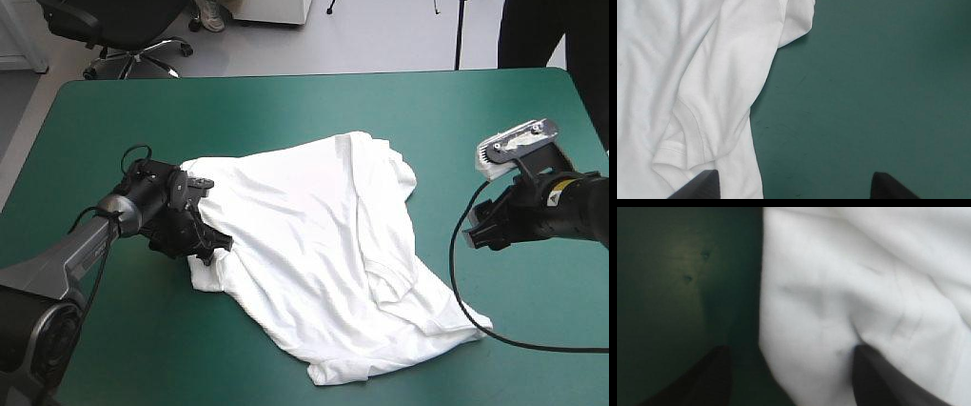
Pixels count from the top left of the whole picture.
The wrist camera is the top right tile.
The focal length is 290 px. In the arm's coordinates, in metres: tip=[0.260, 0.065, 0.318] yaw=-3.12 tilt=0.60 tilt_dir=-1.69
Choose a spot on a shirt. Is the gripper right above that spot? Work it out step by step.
Shirt: pixel (676, 76)
Where the gripper would land: (772, 186)
Error right in the picture ≈ -0.124 m
Error up in the picture ≈ 0.130 m
Picture right, in the arm's axes = (cos(yaw), sin(yaw)) = (cos(-3.12), sin(-3.12)) = (-1.000, -0.022)
Picture up, in the arm's axes = (-sin(yaw), cos(yaw)) = (0.022, -1.000)
Move = error right · picture right + error up · picture up = -0.124 · (-1.000, -0.022) + 0.130 · (0.022, -1.000) = (0.127, -0.127) m
Target = tip + move = (0.260, 0.065) + (0.127, -0.127) = (0.387, -0.062) m
Distance to move = √(0.127² + (-0.127)²) = 0.180 m
Lined up (within 0.02 m)? 0.180 ≥ 0.02, so no
